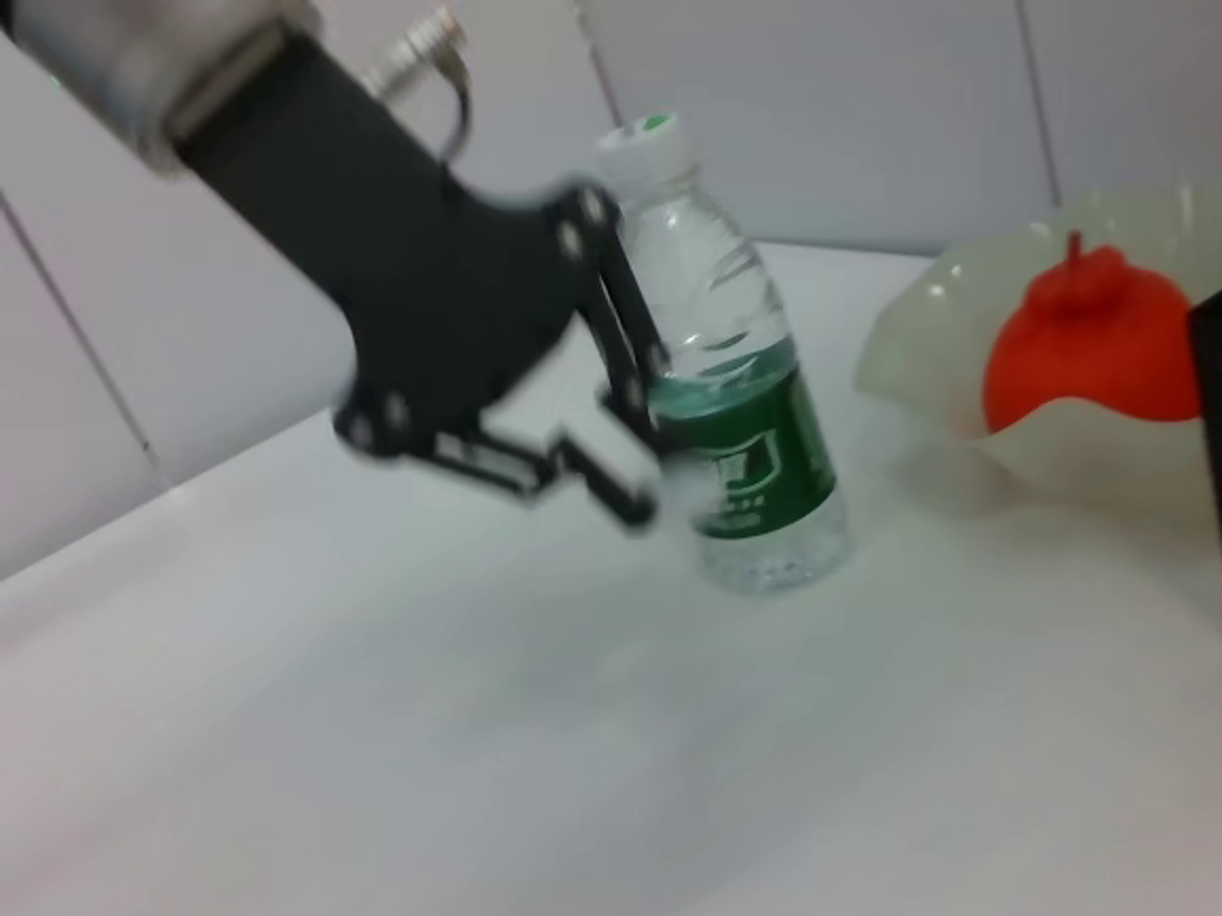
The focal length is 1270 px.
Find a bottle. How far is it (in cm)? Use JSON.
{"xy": [733, 399], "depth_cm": 45.0}
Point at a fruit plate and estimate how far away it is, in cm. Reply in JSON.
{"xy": [1077, 452], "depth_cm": 43.6}
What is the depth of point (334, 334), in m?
0.905
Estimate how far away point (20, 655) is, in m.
0.692
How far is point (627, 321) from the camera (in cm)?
36.8
